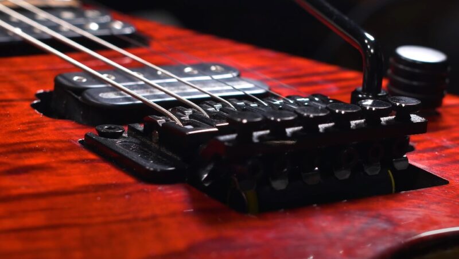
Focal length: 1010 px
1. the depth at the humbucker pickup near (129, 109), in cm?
approx. 30.1 cm
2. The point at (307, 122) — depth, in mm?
approx. 254 mm
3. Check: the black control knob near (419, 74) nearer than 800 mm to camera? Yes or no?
yes
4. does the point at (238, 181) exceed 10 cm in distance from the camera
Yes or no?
yes
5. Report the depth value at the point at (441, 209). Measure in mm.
approx. 256 mm
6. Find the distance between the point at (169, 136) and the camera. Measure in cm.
approx. 26.7 cm
